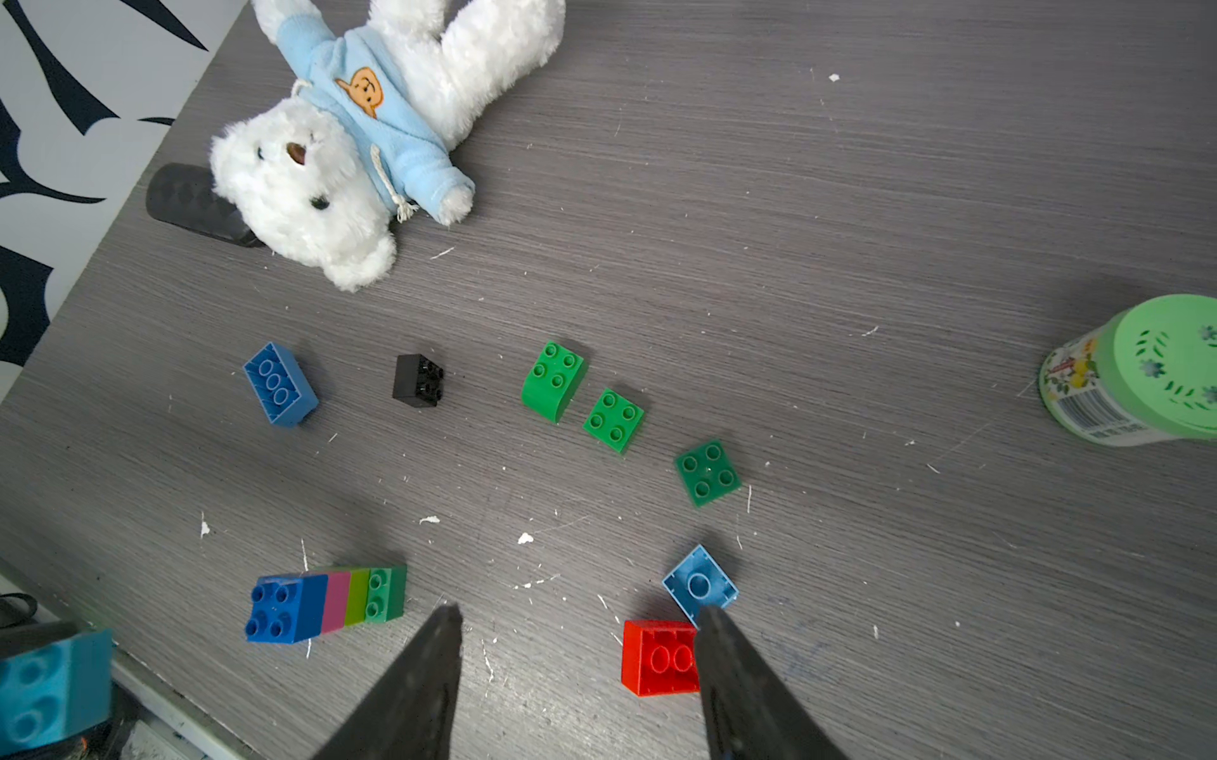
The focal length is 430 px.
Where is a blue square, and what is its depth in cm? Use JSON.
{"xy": [699, 584], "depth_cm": 25.2}
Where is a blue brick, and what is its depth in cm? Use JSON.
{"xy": [272, 370], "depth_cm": 35.5}
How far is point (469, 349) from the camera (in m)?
0.35
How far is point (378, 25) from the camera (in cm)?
35.4
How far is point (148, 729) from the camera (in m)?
0.32
